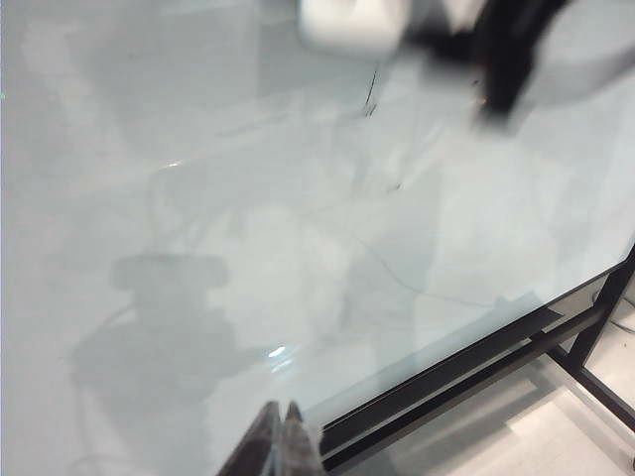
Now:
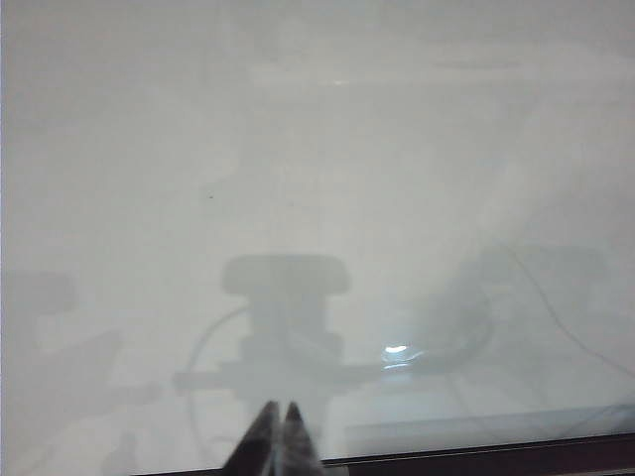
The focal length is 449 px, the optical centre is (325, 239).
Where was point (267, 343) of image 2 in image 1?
[138, 435]
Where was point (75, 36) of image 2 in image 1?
out of view
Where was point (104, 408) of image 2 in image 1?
out of view
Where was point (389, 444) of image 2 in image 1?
hidden
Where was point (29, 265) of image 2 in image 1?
out of view
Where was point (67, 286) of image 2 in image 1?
out of view
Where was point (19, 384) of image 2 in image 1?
out of view
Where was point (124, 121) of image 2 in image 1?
out of view
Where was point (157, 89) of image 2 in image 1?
out of view
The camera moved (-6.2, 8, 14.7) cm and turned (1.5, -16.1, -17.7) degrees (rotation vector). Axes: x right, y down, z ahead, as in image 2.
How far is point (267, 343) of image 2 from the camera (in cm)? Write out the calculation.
Same point in image 1: (138, 435)
Lens distortion: small
Without the rotation = (138, 435) rotated by (-1.5, 16.1, 17.7) degrees = (224, 388)
Disparity in y = 388 − 343 = 45 px
Pixels from centre = 388 − 239 = 149 px
Depth = (focal length × move down − pixels from centre × move ahead) / disparity = (449 × 8 − 149 × 14.7) / 45 = (3592 − 2190.3) / 45 = 1401.7 / 45 = 31.1 cm
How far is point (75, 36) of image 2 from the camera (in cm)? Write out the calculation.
Same point in image 1: out of view, so can't triangulate
Estimated depth ≈ 25.0 cm
